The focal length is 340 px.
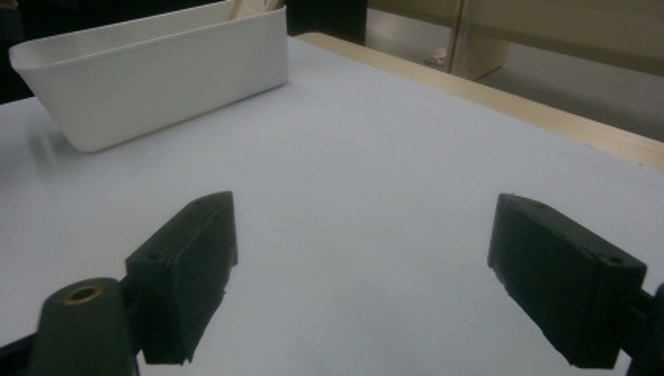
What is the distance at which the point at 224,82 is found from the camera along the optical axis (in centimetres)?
39.7

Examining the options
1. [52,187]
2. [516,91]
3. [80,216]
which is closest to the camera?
[80,216]

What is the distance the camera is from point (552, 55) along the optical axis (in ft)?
7.329

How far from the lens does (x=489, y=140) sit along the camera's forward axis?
13.50 inches

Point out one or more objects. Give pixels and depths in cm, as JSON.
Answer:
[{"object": "bin", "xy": [173, 71], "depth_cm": 35.5}]

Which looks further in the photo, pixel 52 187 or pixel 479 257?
pixel 52 187

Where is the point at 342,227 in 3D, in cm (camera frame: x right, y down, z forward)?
(0.8, 3.1, 26.2)

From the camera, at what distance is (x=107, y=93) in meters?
0.328

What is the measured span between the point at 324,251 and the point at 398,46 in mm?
2482

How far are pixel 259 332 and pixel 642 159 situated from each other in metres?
0.397

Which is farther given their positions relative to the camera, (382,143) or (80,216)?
(382,143)

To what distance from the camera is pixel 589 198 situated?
27.3 centimetres

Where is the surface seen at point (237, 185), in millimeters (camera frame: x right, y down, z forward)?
(-84, -2, 305)

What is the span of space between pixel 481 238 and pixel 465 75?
6.393ft

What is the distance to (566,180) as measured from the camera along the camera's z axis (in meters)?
0.290

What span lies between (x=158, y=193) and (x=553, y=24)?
1666mm

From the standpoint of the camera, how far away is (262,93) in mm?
442

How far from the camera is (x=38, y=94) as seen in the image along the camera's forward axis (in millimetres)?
307
